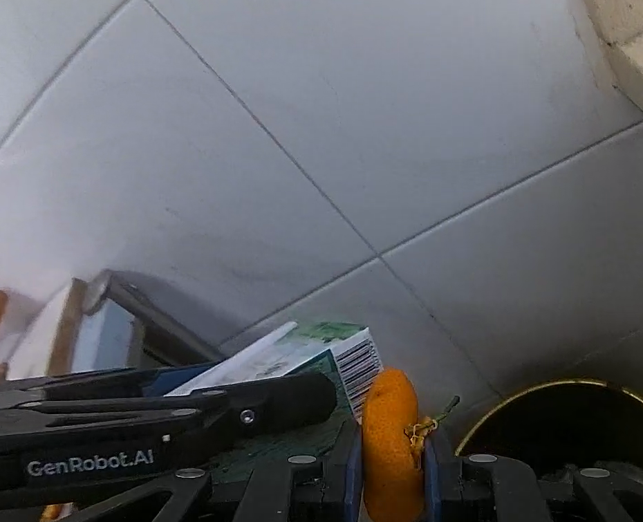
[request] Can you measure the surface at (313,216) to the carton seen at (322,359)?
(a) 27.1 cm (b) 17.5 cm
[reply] b
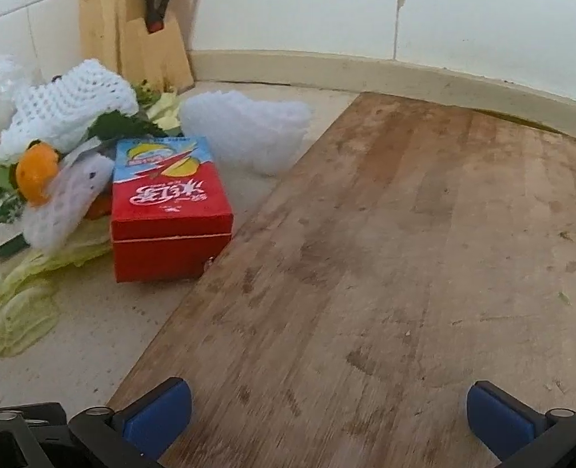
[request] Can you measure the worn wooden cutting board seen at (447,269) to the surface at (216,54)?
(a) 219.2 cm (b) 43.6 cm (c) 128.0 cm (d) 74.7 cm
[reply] b
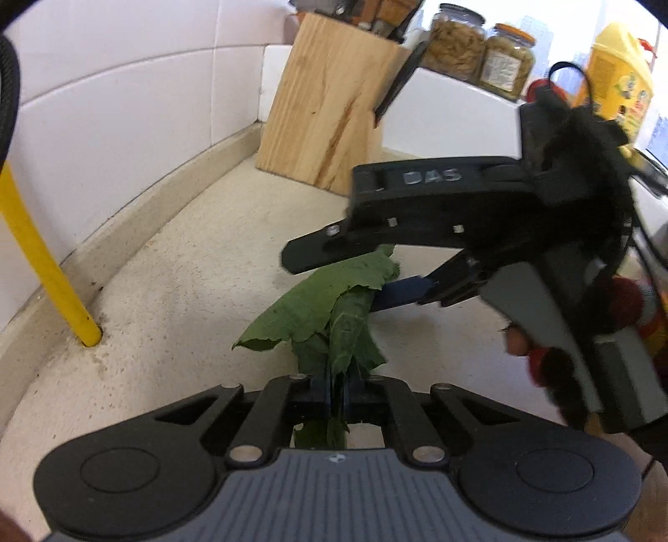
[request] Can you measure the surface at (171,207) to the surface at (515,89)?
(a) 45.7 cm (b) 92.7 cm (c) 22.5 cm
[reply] a
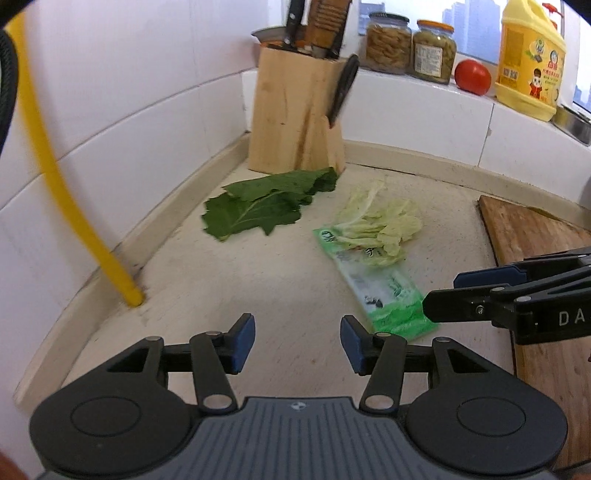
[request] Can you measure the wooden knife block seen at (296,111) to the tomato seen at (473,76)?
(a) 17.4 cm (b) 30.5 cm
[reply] b
